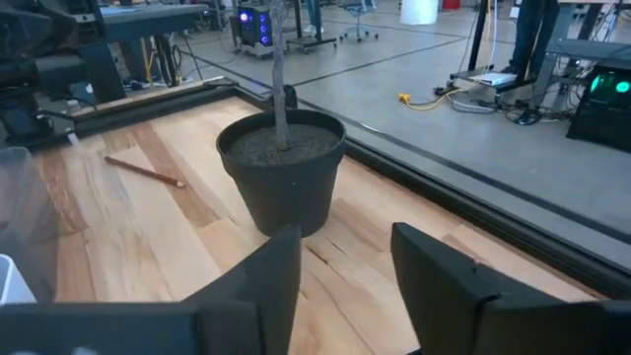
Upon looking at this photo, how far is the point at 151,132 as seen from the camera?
566 millimetres

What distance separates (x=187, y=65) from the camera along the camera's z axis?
4279 millimetres

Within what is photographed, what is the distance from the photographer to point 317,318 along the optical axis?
250 millimetres

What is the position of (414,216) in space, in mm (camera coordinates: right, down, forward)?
(105, 40, 344)

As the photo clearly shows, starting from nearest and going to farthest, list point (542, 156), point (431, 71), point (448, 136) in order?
point (542, 156)
point (448, 136)
point (431, 71)

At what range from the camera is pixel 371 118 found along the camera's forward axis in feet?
8.933

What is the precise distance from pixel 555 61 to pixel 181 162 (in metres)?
3.028

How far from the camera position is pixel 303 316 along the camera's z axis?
0.826 feet

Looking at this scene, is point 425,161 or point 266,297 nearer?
point 266,297

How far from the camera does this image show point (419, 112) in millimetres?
2793

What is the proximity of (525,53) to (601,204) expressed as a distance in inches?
66.97

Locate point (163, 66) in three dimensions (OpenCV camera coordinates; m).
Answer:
(-0.668, -0.491, 1.390)

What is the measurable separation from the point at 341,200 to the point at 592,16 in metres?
3.218

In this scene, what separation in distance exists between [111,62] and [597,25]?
131.95 inches

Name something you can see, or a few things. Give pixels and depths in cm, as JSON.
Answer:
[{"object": "potted plant", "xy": [284, 172], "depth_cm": 26.0}, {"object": "thin brownish pencil", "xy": [144, 171], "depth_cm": 44.8}]

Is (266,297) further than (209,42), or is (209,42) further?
(209,42)

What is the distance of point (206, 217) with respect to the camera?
361 millimetres

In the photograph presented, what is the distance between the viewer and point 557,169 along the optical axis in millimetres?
1956
